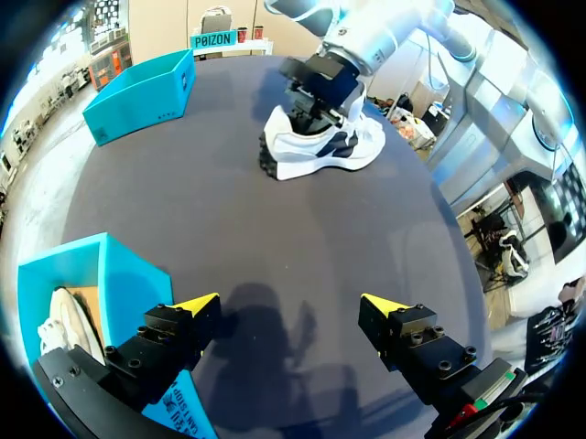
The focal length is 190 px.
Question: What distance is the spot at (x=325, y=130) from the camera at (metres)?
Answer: From where the picture was taken, the spot at (x=325, y=130) is about 0.293 m away.

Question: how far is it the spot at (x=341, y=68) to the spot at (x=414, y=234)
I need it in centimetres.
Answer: A straight line from the spot at (x=341, y=68) to the spot at (x=414, y=234) would be 32.3 cm long.

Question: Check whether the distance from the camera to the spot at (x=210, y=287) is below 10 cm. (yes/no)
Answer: no

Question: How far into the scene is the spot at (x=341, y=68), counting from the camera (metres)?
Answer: The spot at (x=341, y=68) sits 0.195 m from the camera.

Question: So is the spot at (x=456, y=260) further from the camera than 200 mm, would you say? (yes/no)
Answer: yes

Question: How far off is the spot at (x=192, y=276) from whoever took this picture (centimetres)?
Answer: The camera sees the spot at (x=192, y=276) at a depth of 23.7 cm.

